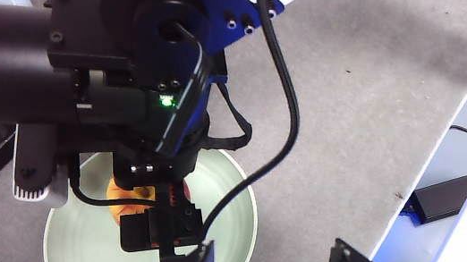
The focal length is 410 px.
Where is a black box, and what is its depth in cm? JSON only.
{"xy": [441, 198], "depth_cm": 120.9}
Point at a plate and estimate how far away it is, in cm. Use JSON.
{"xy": [235, 215], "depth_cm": 41.2}
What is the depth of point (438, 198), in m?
1.208
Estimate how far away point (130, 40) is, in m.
0.188
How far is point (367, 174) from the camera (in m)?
0.428
